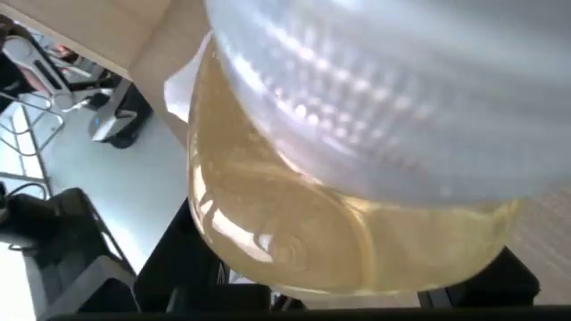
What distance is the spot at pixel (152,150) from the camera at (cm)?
Roughly 176.5 cm.
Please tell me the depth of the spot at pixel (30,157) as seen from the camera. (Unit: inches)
Roughly 93.8 in.
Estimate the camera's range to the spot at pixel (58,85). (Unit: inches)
Roughly 62.2 in.
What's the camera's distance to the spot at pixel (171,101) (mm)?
Roughly 407 mm.
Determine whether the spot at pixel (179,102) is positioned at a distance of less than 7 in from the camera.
No.
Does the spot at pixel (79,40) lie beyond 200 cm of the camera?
No.
